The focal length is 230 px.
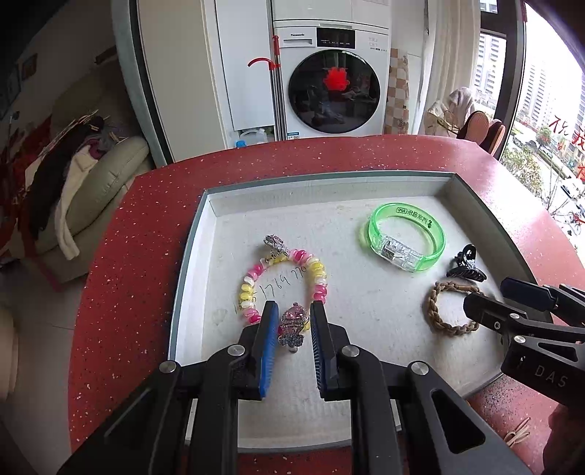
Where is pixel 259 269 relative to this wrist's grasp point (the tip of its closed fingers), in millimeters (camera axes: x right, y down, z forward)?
(-27, -20, 40)

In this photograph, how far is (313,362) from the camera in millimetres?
131

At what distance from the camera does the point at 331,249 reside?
0.618 feet

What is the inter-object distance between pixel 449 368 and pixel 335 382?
11.6 centimetres

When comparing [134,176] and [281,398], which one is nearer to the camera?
[281,398]

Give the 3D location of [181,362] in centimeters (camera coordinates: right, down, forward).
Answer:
(-6.8, 6.7, 11.1)

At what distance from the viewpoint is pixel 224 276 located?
17.7 centimetres

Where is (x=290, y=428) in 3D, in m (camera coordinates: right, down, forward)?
(-0.003, 0.107, 0.104)

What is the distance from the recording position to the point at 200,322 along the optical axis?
0.150 meters

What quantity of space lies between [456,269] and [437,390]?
142 mm

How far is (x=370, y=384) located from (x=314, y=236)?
15.3 centimetres

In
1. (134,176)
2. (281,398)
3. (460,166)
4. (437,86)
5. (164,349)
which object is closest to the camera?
(281,398)

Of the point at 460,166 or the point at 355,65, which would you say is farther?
the point at 355,65

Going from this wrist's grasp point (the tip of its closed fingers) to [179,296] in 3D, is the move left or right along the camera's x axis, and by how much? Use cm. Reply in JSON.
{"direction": "left", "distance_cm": 7.5}

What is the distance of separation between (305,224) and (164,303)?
14.6cm

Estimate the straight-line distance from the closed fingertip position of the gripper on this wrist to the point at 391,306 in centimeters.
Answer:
7.4

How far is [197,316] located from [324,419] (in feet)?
0.365

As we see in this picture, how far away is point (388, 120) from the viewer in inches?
44.17

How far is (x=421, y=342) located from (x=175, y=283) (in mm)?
204

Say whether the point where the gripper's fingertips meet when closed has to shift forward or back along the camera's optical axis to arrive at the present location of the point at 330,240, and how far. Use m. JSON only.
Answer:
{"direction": "forward", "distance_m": 0.064}

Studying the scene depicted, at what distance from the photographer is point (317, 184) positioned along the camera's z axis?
0.702ft

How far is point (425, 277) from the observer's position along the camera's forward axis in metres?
0.164

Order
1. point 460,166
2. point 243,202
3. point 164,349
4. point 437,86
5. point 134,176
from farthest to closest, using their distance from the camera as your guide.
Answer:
point 437,86, point 134,176, point 460,166, point 243,202, point 164,349

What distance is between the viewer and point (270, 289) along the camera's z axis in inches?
6.55

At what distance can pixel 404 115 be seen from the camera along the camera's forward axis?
3.551 ft

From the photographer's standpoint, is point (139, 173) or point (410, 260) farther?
point (139, 173)

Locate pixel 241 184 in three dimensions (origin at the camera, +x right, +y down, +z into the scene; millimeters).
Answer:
(-51, -63, 206)
